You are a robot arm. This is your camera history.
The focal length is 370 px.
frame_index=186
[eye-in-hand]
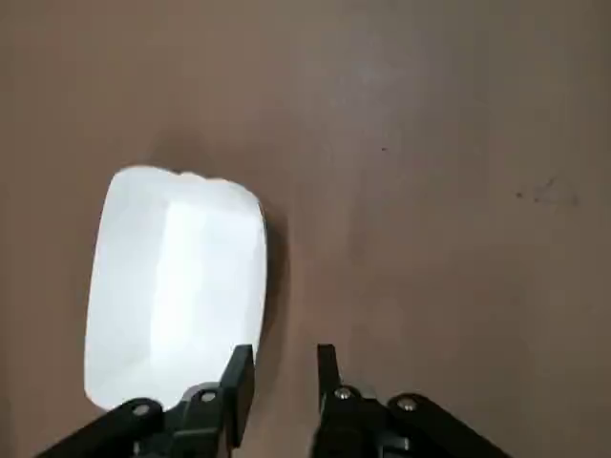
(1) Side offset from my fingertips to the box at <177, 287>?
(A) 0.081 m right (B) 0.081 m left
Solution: B
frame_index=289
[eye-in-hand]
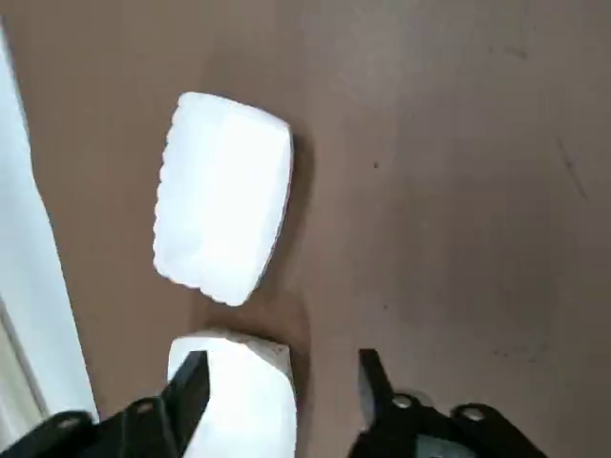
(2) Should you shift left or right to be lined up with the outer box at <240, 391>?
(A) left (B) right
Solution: A
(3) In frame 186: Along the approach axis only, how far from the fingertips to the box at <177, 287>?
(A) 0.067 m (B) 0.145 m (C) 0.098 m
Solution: C
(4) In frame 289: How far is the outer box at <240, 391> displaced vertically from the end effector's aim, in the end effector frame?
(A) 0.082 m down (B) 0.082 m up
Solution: A
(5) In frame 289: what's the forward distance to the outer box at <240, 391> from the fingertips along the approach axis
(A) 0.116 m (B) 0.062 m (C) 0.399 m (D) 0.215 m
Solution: A
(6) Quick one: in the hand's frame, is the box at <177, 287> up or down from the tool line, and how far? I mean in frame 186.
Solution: 0.004 m up
